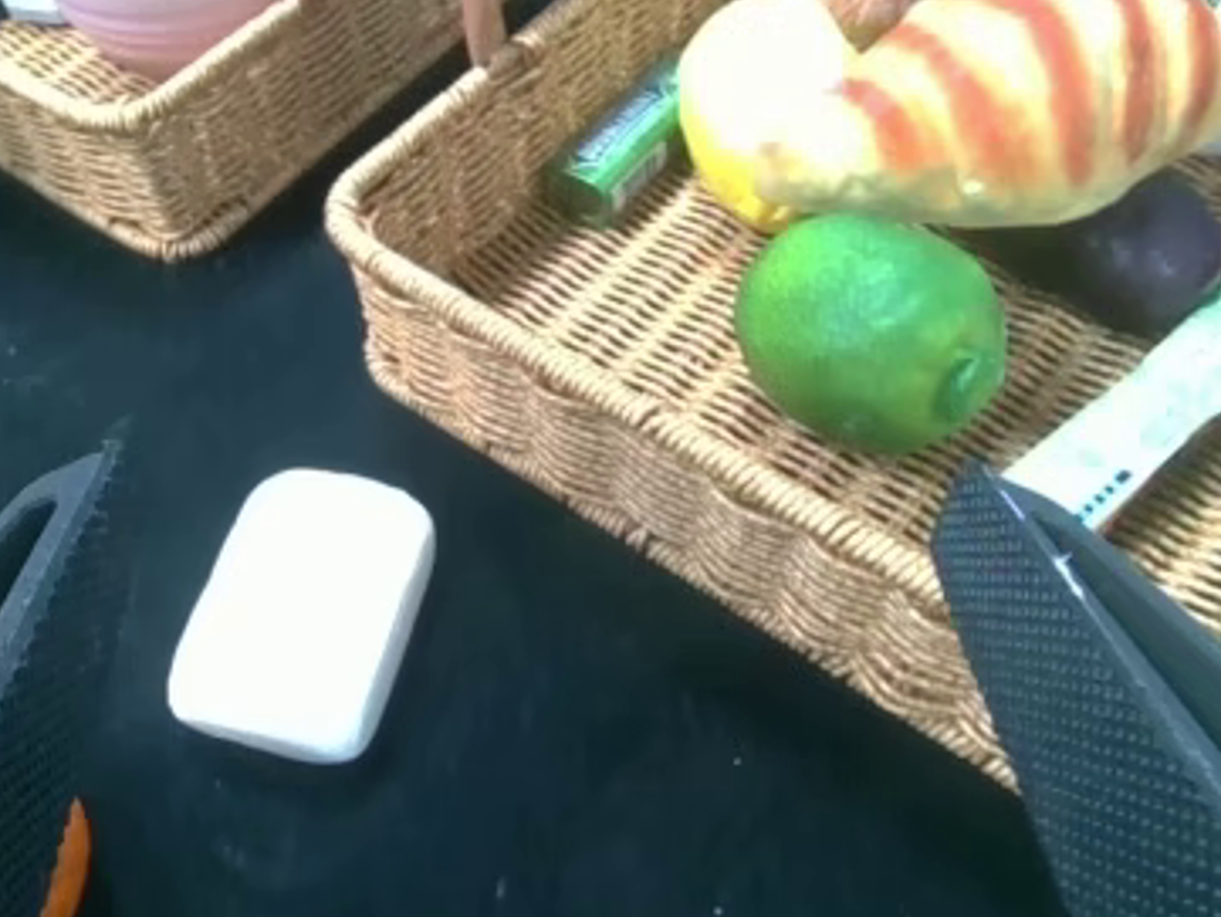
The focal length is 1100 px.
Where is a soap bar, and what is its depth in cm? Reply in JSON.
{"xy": [295, 637], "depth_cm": 31.4}
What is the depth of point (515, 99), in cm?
37.6
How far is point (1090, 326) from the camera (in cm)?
35.5
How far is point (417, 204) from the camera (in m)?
0.367
